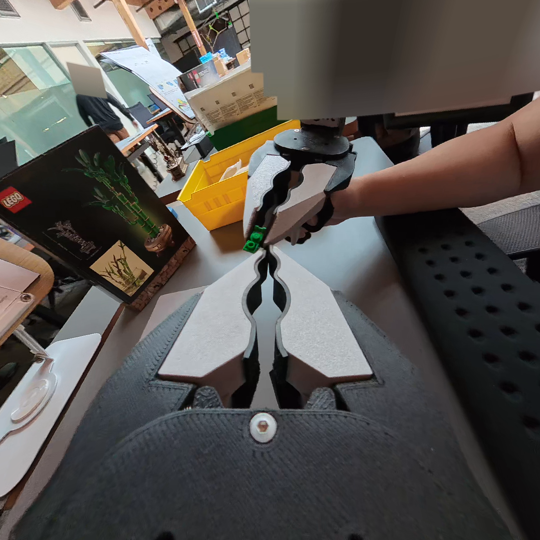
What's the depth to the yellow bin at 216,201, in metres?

The yellow bin at 216,201 sits about 0.482 m away.

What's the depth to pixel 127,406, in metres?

Pixel 127,406 sits about 0.058 m away.

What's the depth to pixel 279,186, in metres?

Pixel 279,186 sits about 0.197 m away.

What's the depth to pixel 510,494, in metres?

Pixel 510,494 sits about 0.144 m away.

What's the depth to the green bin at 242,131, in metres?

The green bin at 242,131 sits about 0.703 m away.

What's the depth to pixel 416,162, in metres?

Pixel 416,162 sits about 0.283 m away.

